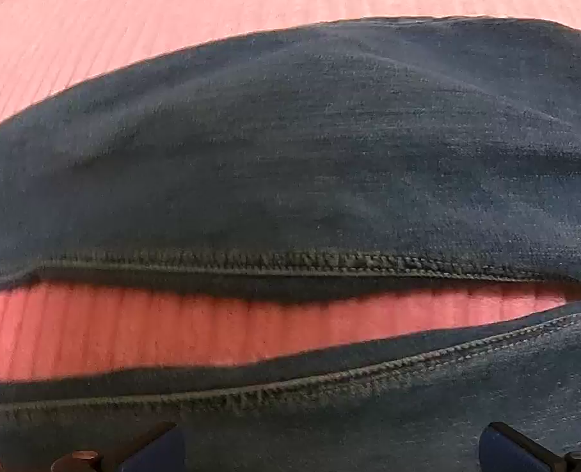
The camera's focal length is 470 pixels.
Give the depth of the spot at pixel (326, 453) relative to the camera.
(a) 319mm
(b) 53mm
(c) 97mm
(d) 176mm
d
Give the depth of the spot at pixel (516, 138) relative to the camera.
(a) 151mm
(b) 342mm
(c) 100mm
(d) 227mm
d
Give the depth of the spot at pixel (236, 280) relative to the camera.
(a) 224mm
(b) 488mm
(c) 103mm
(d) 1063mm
a
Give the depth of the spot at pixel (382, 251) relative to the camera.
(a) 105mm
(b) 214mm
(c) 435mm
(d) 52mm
b
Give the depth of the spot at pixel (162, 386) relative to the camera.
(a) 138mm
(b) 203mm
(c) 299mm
b
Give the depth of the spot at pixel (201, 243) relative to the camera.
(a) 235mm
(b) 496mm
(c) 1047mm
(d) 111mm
a
